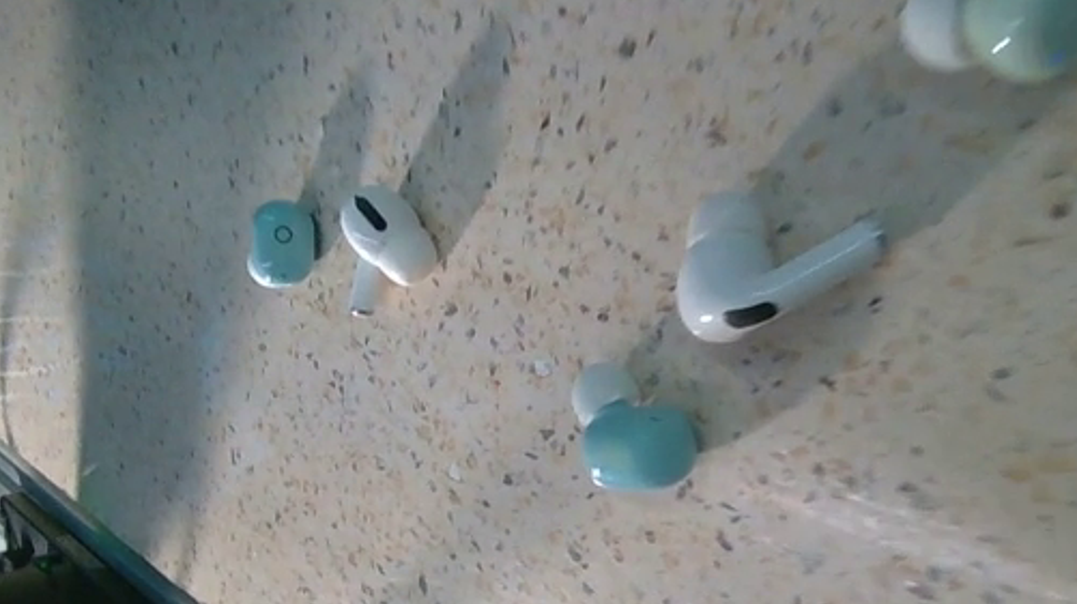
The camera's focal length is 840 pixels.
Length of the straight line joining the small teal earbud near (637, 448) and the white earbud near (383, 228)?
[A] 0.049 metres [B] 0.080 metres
[B] 0.080 metres
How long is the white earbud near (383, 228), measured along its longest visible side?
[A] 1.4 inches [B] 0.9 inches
[B] 0.9 inches
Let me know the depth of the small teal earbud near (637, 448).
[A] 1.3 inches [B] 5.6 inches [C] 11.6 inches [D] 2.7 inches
[B] 5.6 inches
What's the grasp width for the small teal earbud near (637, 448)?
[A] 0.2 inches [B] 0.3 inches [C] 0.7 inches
[C] 0.7 inches
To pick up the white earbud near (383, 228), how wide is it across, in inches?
0.6 inches
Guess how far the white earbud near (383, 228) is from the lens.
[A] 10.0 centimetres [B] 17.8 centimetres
[B] 17.8 centimetres
